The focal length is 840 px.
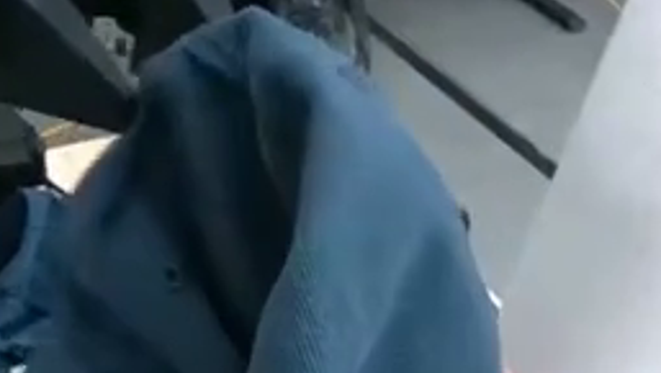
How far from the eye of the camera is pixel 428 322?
0.129 meters

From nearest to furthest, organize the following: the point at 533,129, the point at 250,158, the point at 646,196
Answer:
1. the point at 250,158
2. the point at 646,196
3. the point at 533,129

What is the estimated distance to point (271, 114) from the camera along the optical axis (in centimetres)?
14.7

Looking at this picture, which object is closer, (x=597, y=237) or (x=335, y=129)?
(x=335, y=129)

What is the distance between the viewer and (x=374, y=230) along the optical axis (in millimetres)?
126

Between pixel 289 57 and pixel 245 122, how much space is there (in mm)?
15

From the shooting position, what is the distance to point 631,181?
0.396m

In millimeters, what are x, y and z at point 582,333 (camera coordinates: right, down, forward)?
(130, 78, 447)

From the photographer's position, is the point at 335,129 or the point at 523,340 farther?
the point at 523,340

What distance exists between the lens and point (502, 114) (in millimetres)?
2784

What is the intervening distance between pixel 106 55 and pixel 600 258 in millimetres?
294

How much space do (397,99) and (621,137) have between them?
7.903 feet

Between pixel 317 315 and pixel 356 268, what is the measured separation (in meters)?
0.013

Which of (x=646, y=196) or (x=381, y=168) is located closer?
(x=381, y=168)

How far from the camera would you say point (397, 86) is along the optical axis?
2854 mm

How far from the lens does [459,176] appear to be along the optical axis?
2473 mm

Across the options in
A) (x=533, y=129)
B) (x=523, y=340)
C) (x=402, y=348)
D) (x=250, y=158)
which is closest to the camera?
(x=402, y=348)

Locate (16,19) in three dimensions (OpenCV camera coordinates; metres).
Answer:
(-0.081, -0.043, 0.212)

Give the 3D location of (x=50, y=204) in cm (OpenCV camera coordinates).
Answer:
(-24.9, 1.5, 71.8)

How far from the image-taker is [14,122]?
691 mm

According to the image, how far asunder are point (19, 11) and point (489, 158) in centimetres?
241.7

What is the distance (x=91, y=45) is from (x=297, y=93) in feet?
0.280

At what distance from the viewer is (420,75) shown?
293.8 cm
